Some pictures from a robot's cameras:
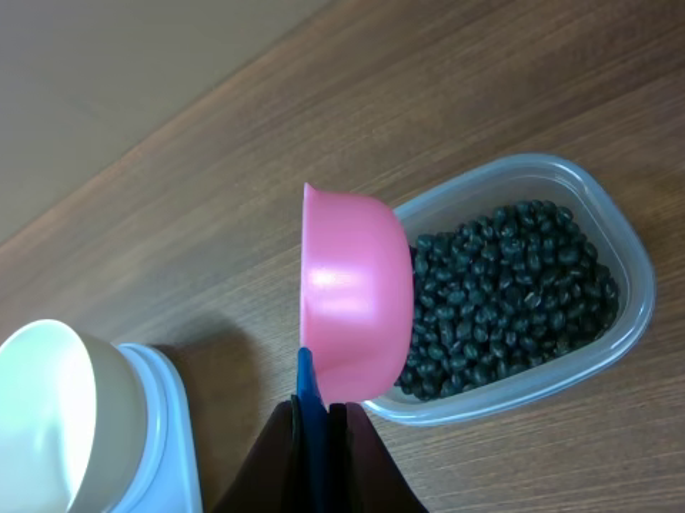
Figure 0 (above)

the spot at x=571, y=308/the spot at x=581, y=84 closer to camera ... The spot at x=571, y=308
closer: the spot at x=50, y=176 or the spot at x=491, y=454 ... The spot at x=491, y=454
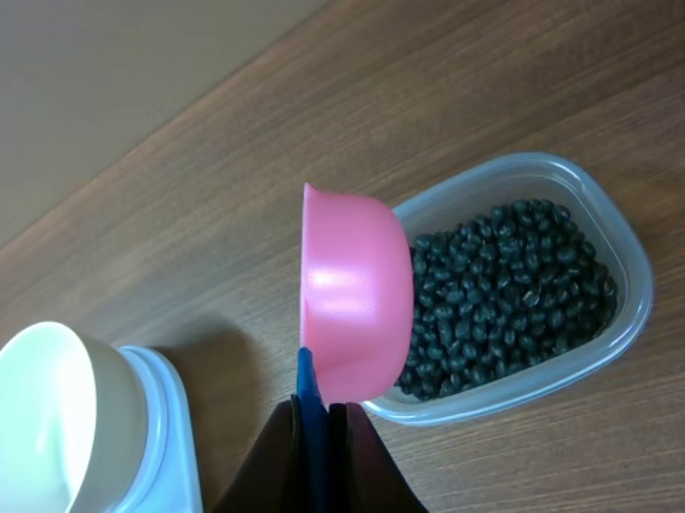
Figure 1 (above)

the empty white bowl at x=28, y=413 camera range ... 15.5 in
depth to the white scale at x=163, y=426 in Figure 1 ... 14.1 in
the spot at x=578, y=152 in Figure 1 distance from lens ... 12.2 in
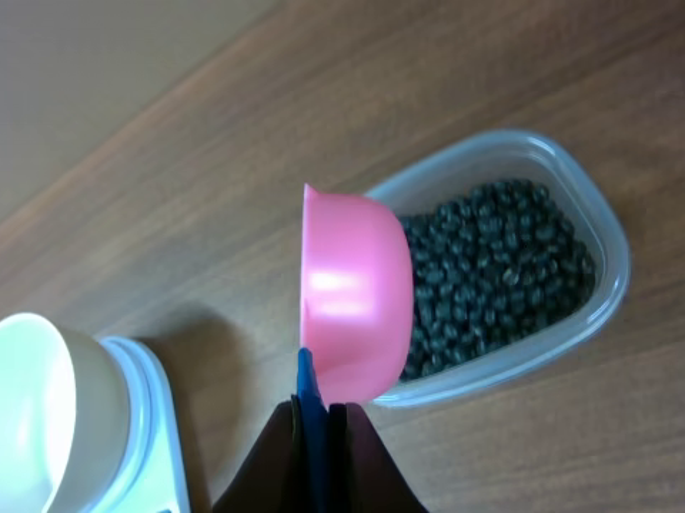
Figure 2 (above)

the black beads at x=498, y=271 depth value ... 9.8 in
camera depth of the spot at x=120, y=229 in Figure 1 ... 20.2 in
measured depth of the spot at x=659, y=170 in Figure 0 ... 11.2 in
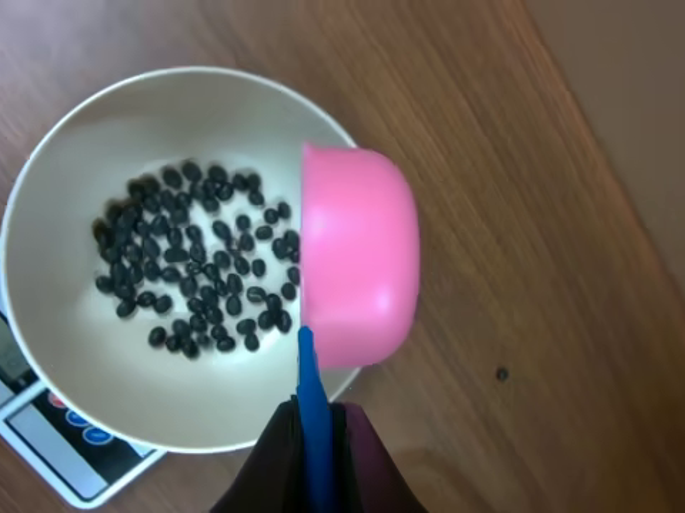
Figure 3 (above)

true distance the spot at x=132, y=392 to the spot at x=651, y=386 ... 17.6 in
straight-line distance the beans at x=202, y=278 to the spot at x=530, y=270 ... 10.5 in
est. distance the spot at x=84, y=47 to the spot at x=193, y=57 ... 2.5 in
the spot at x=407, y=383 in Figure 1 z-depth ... 10.7 in
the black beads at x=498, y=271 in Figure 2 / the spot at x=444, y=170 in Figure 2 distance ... 2.5 in
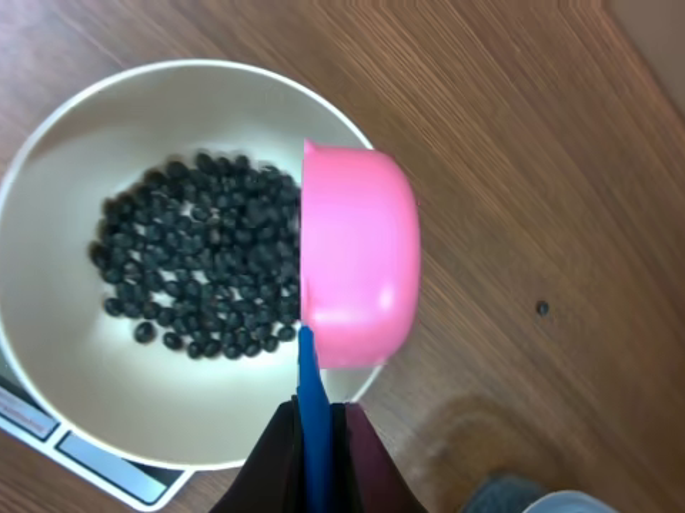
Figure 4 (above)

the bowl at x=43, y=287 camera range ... 7.5 in
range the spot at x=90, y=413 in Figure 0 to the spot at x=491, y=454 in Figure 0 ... 10.3 in
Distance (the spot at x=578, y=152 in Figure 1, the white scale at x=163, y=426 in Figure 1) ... 14.3 in
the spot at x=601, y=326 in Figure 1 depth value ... 9.2 in
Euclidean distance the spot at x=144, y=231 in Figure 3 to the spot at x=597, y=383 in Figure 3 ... 15.4 in
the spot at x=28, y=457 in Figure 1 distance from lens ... 15.2 in
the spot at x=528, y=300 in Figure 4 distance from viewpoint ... 14.1 in
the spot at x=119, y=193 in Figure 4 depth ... 8.9 in
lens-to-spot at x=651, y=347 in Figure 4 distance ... 15.7 in
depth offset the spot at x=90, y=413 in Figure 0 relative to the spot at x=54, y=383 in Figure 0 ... -3.8 in
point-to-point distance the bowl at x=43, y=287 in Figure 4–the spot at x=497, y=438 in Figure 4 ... 12.8 in
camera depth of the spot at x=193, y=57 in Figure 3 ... 11.5 in
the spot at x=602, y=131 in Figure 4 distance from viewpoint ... 14.3 in
